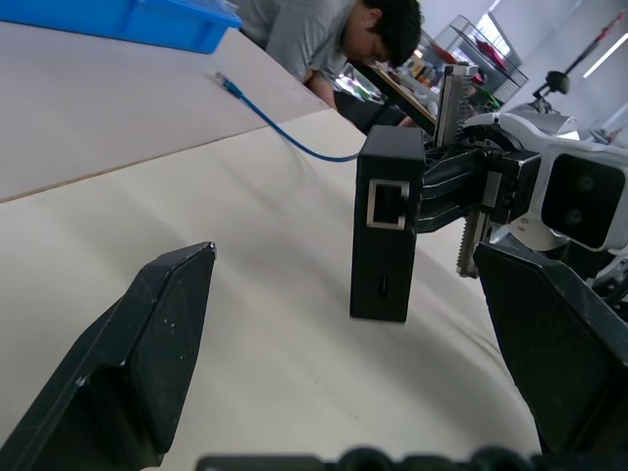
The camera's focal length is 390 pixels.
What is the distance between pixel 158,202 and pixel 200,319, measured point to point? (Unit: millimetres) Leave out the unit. 188
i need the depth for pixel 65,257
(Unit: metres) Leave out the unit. 0.189
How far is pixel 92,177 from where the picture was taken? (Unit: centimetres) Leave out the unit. 23.8
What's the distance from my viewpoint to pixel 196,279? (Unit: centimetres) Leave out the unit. 8.7
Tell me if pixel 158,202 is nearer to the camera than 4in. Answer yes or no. No.
